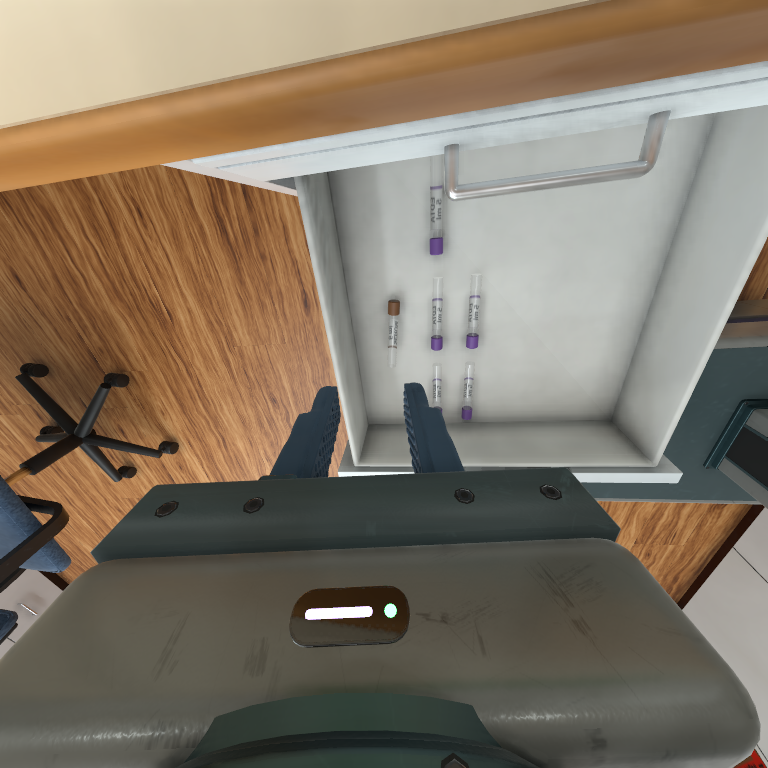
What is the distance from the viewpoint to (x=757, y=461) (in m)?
0.549

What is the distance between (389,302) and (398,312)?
1.8cm

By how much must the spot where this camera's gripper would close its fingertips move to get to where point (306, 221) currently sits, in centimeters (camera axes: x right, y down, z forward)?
(-6.4, -15.9, 9.9)

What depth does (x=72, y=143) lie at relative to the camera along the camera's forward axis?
2.11 inches

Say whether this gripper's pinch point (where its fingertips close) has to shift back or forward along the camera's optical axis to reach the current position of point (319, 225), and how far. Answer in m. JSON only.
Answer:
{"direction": "forward", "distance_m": 0.121}

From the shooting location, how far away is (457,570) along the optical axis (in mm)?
52

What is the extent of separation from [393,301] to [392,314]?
0.054 ft

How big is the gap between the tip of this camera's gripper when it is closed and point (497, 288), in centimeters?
27.6

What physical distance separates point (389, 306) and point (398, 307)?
0.039ft

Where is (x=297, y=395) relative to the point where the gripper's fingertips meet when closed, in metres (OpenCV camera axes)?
(-0.295, 0.031, 0.828)

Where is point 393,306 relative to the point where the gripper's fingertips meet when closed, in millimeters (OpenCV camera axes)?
(19, -109, 202)

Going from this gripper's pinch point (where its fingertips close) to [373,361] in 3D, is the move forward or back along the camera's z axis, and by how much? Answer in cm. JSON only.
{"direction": "forward", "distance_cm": 26.1}

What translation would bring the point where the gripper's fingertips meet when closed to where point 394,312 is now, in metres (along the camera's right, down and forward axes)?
(0.021, -0.102, 0.206)

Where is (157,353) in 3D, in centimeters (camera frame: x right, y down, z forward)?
(-77.2, -10.4, 96.8)

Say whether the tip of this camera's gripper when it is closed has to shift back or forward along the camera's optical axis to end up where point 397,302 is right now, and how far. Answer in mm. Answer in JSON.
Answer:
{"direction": "forward", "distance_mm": 201}

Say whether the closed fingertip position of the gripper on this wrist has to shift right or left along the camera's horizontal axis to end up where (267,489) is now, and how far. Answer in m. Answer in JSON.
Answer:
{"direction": "left", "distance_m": 0.023}

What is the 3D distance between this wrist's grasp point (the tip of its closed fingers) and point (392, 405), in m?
0.298

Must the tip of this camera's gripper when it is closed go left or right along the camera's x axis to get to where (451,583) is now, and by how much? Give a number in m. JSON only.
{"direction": "right", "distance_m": 0.019}

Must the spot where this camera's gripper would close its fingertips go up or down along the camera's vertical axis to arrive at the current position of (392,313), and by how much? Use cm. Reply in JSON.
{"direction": "up", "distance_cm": 10.1}

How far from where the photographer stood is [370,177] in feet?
1.032
